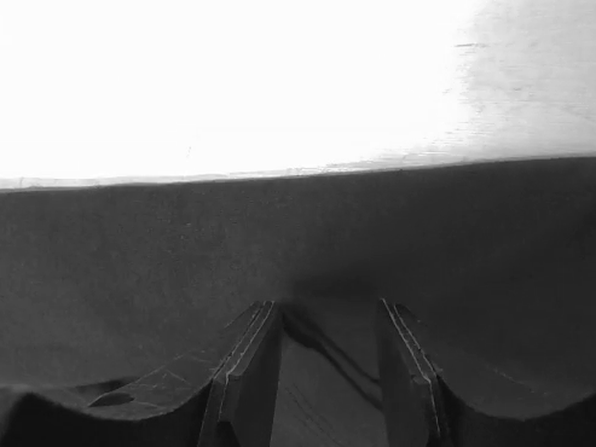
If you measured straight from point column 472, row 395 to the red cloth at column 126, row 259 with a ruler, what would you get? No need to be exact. 14 centimetres
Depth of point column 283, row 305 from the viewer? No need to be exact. 16 centimetres
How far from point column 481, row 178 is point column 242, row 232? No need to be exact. 8 centimetres
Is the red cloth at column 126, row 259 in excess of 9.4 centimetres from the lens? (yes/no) yes
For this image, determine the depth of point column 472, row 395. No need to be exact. 7 centimetres
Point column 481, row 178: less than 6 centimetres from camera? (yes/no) no
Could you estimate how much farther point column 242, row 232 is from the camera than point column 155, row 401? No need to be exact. 9 centimetres
